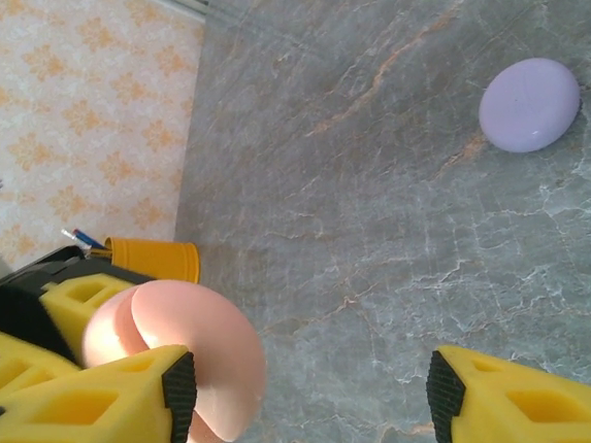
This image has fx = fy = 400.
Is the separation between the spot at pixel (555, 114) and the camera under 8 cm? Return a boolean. false
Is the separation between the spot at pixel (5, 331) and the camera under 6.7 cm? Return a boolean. false
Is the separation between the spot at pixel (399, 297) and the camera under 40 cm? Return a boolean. true
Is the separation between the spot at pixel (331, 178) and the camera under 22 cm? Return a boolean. false
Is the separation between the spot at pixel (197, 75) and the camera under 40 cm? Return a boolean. false
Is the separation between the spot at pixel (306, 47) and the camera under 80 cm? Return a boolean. true
